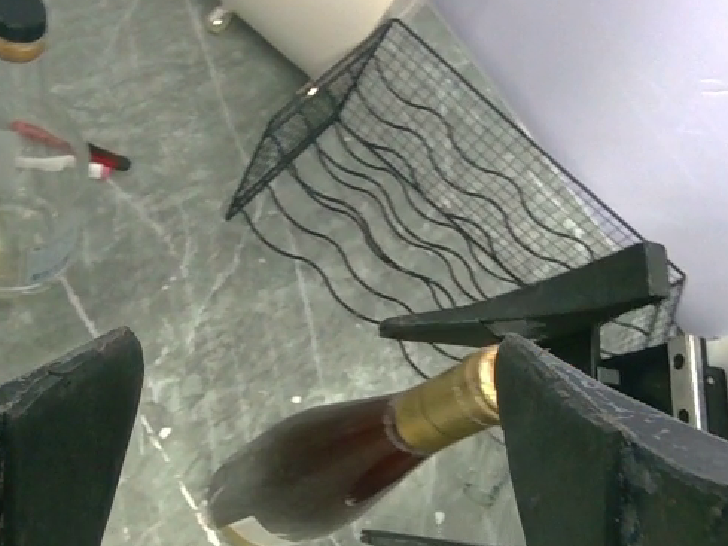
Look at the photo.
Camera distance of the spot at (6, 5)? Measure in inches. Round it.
11
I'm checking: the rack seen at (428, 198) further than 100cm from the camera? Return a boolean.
False
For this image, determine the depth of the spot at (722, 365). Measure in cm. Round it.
23
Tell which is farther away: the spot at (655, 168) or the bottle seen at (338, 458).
spot at (655, 168)
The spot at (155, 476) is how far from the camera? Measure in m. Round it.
0.47
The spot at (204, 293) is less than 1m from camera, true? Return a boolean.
True
